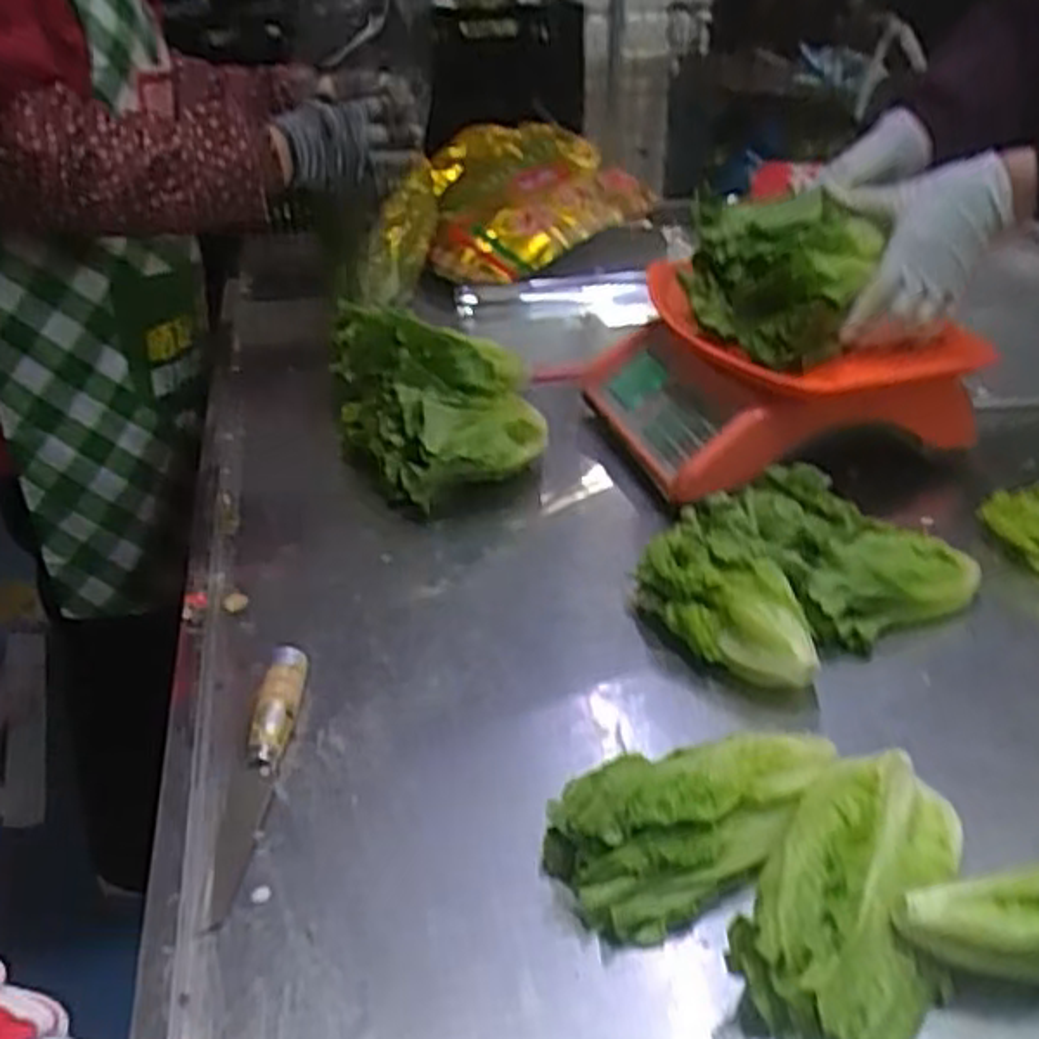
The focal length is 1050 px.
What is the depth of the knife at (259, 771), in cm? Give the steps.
Edge pixels: (295, 645), (206, 927)
Physical size across the view ~ 17.9 cm
Size in pixels = sqrt((295 - 206)**2 + (927 - 645)**2) = 296 px
Distance = focal length * physical size / size in pixels = 1050 * 17.9 / 296 = 63.5 cm
